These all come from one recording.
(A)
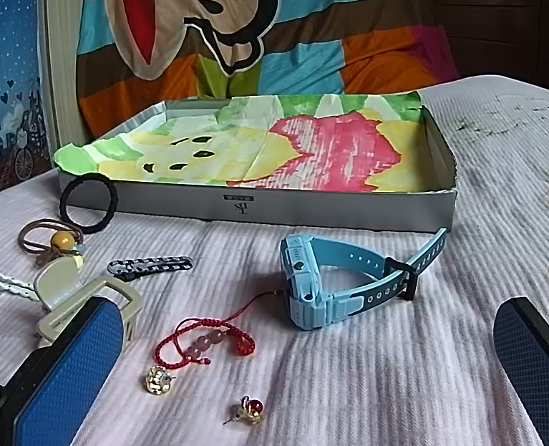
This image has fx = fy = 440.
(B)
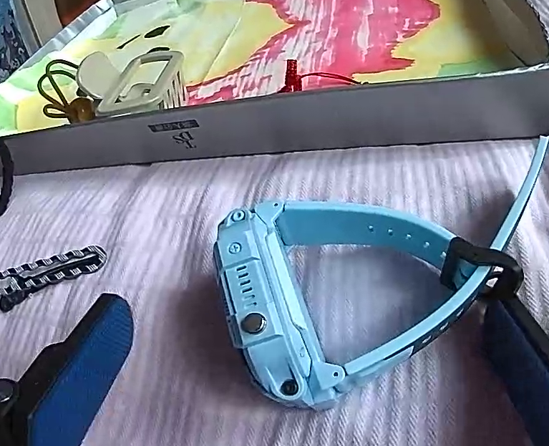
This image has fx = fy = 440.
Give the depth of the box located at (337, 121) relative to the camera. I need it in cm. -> The camera is 17.0 centimetres from the box located at (337, 121).
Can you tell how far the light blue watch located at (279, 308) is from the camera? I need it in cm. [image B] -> Close to 9.7 centimetres.
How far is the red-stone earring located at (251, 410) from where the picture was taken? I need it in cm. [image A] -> Depth: 19.5 centimetres.
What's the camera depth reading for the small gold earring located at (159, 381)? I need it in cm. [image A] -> 21.1 centimetres from the camera.
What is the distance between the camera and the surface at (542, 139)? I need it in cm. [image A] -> Close to 39.1 centimetres.
